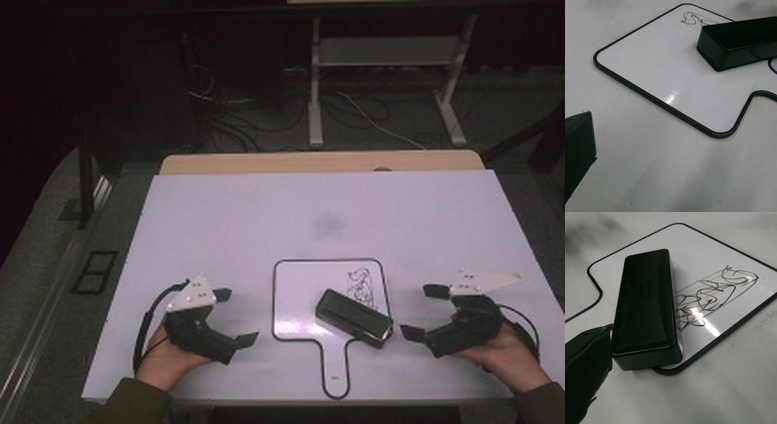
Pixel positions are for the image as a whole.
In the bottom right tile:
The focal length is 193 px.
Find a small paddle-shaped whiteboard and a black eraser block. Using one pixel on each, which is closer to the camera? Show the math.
Small paddle-shaped whiteboard: pixel (742, 268), depth: about 21.2 cm
Black eraser block: pixel (645, 307), depth: about 15.7 cm
Comparison: 15.7 < 21.2
Answer: black eraser block
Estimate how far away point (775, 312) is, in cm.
17.3
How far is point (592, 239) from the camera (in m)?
0.321
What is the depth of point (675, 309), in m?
0.161
